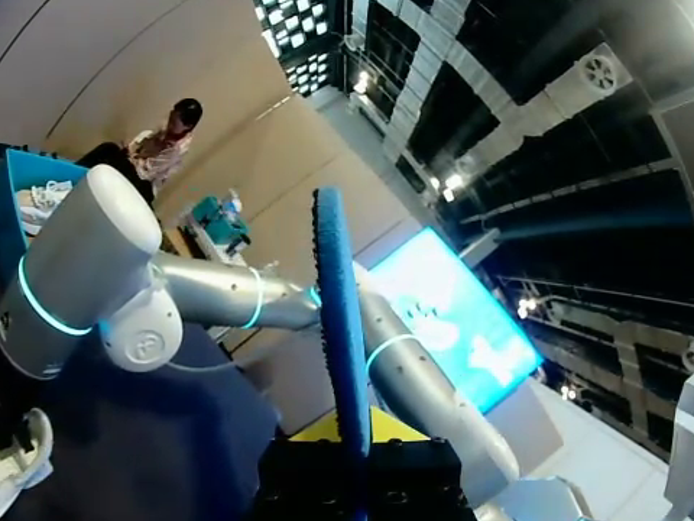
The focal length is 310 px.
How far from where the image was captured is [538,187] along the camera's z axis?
13.460 ft

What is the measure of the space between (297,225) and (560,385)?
24.042 ft

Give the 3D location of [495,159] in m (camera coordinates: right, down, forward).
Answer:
(2.460, -1.757, 4.556)

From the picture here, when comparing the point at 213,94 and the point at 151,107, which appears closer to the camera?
the point at 151,107

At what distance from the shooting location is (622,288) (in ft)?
11.10

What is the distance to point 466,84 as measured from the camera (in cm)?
391.4

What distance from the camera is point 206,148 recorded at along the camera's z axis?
2465mm

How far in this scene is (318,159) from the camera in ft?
7.93

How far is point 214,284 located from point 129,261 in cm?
24.0

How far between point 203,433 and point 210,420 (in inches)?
2.52

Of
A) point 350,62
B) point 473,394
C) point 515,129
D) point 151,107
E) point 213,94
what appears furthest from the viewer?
point 350,62

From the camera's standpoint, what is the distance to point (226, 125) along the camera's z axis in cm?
242.5

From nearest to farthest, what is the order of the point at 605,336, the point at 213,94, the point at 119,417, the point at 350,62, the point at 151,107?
the point at 119,417 → the point at 151,107 → the point at 213,94 → the point at 605,336 → the point at 350,62

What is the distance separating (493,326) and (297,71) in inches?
263.31

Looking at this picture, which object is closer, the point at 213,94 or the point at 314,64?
the point at 213,94

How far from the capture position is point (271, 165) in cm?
245.6

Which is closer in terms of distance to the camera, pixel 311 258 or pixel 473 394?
pixel 473 394

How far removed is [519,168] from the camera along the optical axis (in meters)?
4.24

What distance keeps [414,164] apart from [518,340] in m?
6.00

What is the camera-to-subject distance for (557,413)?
2.07 meters

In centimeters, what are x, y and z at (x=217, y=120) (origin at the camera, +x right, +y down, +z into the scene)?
(-114.1, -124.6, 233.1)

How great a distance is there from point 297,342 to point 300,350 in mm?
68

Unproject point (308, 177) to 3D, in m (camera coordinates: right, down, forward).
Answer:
(-0.311, -0.673, 2.400)
